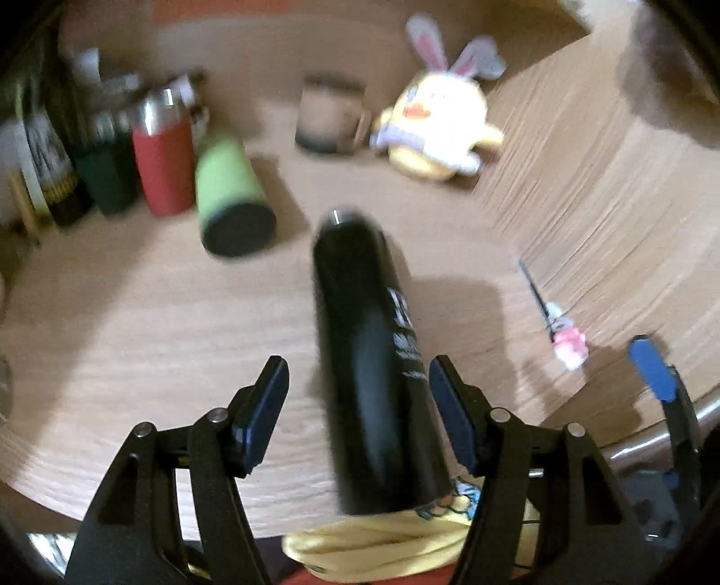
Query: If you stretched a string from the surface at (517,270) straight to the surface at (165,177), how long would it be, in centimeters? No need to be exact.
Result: My estimate is 42 cm.
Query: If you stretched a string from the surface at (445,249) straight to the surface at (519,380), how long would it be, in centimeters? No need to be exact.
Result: My estimate is 17 cm.
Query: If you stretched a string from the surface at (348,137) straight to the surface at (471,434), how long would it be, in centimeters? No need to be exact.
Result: My estimate is 39 cm.
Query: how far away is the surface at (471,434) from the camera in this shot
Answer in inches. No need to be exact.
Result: It's roughly 3 in from the lens.
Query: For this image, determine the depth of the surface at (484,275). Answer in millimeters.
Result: Roughly 301 mm.
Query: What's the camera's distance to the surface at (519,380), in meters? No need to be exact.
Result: The surface at (519,380) sits about 0.22 m away.
